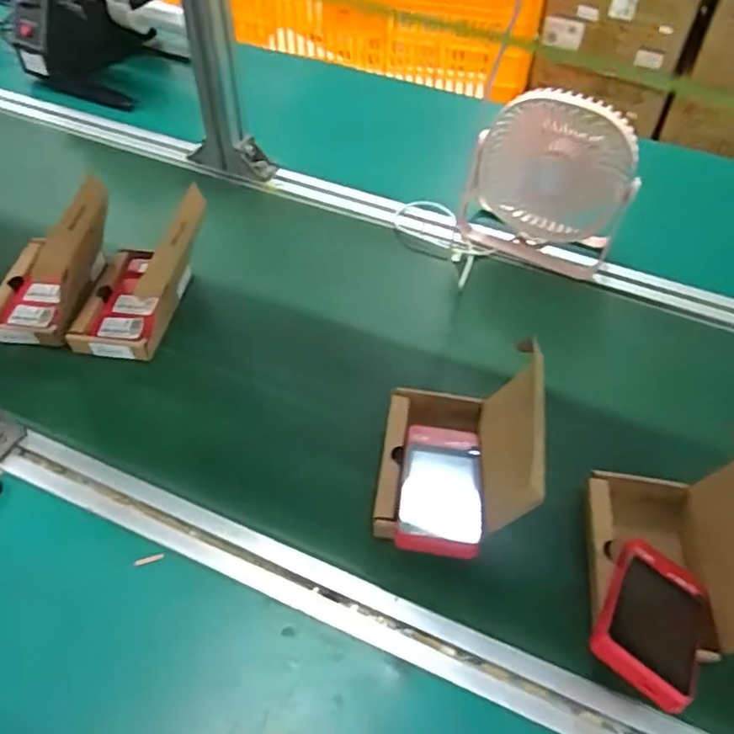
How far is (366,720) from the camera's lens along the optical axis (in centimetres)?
43.2

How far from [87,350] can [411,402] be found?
32.1cm

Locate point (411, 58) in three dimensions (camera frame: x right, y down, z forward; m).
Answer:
(0.092, -0.641, 1.340)

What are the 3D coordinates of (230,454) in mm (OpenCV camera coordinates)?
(-124, 80, 584)

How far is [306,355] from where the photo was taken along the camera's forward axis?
657 mm

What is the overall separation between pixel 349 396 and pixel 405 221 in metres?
0.273

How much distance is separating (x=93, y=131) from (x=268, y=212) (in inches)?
13.03

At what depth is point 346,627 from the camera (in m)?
0.473

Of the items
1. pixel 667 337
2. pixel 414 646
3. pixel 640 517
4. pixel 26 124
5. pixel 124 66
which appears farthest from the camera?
pixel 124 66

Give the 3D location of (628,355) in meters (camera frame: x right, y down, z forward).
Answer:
(0.273, -0.012, 0.674)

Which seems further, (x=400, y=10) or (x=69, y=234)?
(x=400, y=10)

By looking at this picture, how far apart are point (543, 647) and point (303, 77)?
917 mm

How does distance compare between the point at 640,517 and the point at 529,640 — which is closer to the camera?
the point at 529,640

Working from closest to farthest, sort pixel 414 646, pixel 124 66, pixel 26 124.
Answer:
pixel 414 646 < pixel 26 124 < pixel 124 66

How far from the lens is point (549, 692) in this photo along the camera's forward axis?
0.451m

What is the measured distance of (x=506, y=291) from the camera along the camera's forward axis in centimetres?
72.0

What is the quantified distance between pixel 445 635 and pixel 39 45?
39.02 inches

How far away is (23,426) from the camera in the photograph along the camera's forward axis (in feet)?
1.887

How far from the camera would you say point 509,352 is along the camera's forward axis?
0.665m

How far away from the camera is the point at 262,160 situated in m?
0.849

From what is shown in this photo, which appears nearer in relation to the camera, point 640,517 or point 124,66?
point 640,517

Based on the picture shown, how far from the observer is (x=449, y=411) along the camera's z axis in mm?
578

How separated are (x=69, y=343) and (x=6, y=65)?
67.9 centimetres
